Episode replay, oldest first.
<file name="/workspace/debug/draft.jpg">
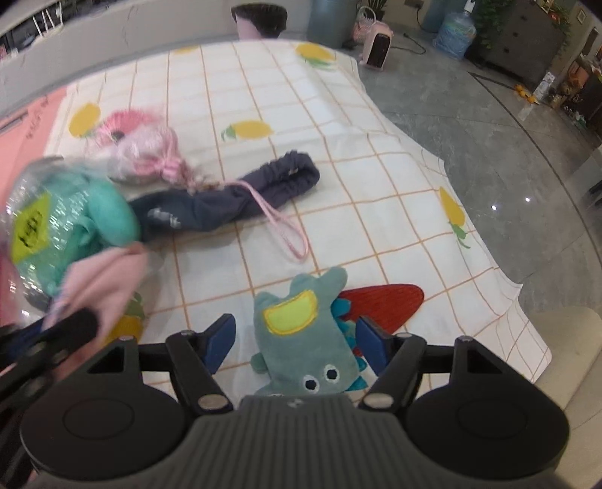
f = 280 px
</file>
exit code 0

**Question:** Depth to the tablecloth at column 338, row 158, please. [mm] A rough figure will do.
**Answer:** About 250 millimeters

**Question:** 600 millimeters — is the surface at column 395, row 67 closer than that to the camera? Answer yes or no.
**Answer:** No

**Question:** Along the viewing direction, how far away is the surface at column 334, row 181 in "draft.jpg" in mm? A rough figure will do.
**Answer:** About 238 millimeters

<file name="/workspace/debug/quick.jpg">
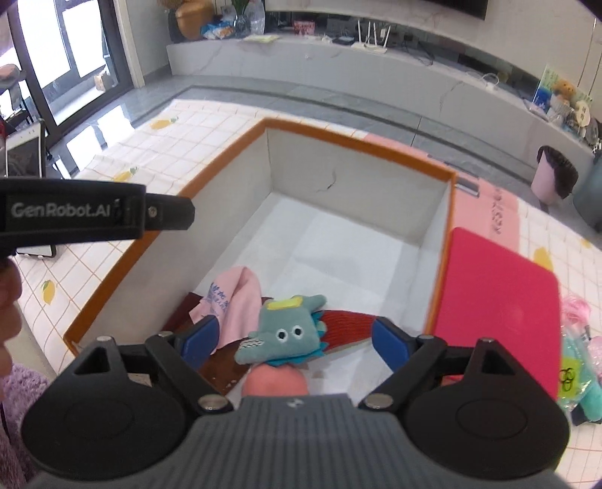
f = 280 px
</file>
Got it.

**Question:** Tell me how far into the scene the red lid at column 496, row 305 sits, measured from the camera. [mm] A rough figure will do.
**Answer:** About 154 millimeters

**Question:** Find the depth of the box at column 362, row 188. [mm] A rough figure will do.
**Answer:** About 299 millimeters

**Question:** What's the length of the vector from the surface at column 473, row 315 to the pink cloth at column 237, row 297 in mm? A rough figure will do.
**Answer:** About 202 millimeters

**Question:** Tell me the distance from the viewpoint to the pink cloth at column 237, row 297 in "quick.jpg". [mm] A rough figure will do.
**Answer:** About 261 millimeters

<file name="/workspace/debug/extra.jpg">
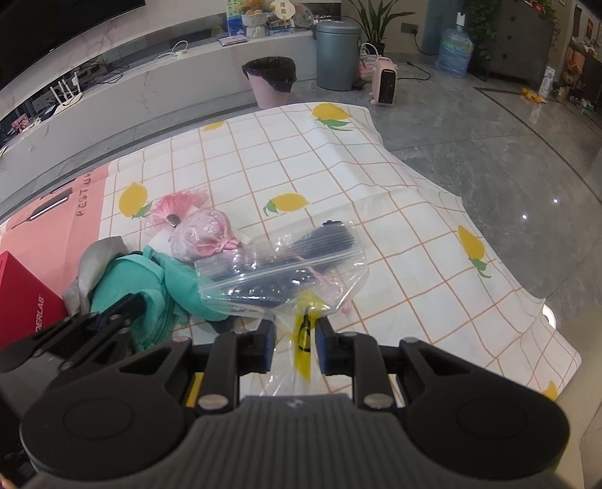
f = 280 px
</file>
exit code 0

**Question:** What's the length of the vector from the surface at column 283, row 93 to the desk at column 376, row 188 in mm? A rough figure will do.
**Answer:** About 1078 millimeters

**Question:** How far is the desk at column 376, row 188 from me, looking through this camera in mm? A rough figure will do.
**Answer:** About 314 millimeters

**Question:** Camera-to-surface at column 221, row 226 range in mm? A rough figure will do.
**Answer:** About 246 millimeters

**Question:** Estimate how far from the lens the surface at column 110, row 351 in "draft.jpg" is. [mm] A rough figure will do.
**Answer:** About 68 millimeters

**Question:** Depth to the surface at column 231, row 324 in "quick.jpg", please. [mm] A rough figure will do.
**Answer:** About 244 millimeters

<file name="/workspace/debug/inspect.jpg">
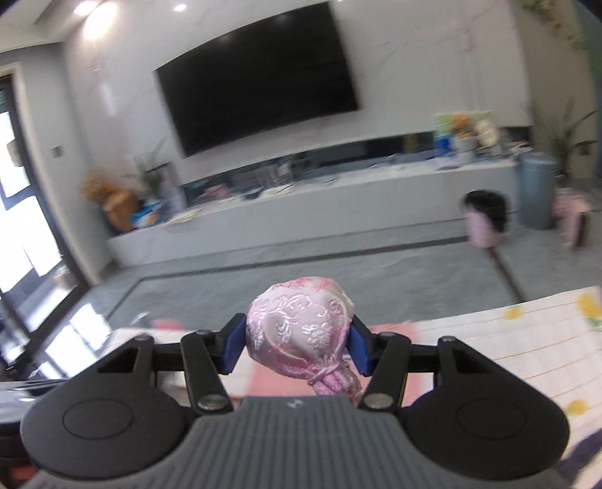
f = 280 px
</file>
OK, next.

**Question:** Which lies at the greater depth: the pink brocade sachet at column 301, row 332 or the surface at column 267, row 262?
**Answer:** The surface at column 267, row 262

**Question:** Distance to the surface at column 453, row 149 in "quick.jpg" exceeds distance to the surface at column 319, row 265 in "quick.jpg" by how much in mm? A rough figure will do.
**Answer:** About 852 millimeters

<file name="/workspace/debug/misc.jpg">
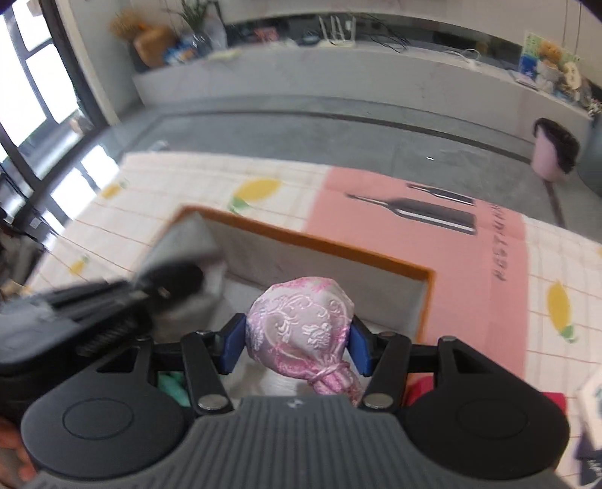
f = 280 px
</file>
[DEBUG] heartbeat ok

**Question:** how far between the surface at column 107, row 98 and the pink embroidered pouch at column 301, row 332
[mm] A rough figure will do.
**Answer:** About 2441 millimeters

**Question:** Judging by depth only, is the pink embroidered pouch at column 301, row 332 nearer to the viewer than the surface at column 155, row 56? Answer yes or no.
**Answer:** Yes

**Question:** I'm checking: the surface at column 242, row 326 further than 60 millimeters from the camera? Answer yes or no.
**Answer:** Yes

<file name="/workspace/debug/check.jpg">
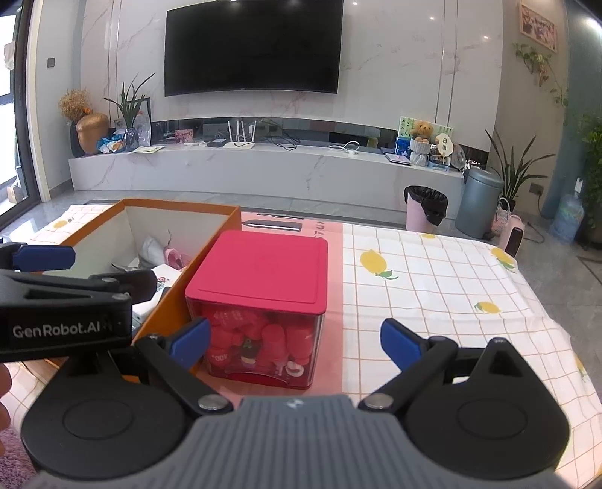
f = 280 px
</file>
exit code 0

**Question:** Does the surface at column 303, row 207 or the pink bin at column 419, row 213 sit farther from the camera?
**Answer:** The surface at column 303, row 207

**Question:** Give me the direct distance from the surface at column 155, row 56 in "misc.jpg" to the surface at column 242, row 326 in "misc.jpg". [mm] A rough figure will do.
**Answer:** About 2170 millimeters

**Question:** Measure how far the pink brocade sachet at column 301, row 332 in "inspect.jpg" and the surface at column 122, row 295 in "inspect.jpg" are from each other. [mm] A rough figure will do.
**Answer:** About 2090 millimeters

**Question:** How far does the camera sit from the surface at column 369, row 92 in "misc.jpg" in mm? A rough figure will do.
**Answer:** About 1268 millimeters

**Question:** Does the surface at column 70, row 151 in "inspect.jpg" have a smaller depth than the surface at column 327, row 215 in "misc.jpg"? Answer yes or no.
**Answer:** No

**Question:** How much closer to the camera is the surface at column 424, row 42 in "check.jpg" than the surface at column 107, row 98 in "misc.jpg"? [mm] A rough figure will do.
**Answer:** 290 millimeters

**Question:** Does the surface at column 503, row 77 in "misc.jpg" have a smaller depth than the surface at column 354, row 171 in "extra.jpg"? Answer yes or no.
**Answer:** No

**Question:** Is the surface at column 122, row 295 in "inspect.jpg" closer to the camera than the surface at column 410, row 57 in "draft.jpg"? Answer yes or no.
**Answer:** No

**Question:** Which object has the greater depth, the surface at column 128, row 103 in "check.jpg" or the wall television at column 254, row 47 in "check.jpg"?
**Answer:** The surface at column 128, row 103 in "check.jpg"

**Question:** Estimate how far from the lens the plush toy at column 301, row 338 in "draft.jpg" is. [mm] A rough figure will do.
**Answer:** About 125 millimeters

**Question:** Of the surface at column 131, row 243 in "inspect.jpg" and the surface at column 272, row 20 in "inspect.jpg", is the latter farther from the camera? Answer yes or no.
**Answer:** No

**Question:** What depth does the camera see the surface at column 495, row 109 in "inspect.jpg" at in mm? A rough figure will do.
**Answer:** About 1242 millimeters

